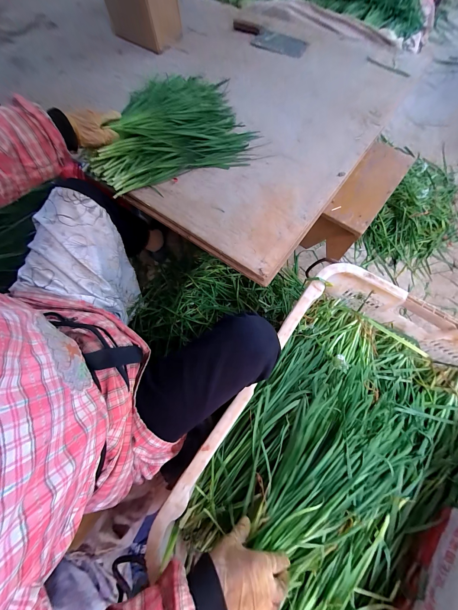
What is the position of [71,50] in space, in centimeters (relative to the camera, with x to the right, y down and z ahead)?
(-53.0, -85.9, 75.7)

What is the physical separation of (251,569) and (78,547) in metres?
0.39

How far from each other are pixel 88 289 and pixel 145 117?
1.350 feet

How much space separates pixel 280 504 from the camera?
37.5cm

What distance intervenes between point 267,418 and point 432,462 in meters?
0.34

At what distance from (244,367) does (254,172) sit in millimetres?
476

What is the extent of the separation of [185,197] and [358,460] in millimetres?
658

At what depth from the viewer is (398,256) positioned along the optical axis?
88.5 cm

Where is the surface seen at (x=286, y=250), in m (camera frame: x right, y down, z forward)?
(0.119, -0.114, 0.468)

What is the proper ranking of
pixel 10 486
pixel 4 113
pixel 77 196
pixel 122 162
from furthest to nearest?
pixel 122 162, pixel 77 196, pixel 4 113, pixel 10 486

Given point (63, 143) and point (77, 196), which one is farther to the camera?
point (77, 196)

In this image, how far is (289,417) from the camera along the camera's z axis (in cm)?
44.9

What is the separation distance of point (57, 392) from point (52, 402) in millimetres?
14

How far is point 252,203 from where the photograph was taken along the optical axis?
0.52m

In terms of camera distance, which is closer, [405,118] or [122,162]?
[122,162]

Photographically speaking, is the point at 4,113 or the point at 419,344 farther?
the point at 419,344

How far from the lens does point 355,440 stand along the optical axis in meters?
0.43

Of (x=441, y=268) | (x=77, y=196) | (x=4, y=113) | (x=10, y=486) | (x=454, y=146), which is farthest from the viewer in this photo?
(x=454, y=146)

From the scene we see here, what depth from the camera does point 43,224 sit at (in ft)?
1.47

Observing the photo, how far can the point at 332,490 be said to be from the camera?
0.39 meters

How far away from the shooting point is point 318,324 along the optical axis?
55.1cm

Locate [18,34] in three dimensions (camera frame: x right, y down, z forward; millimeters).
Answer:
(-740, -948, 785)

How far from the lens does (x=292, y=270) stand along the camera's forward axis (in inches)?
34.91
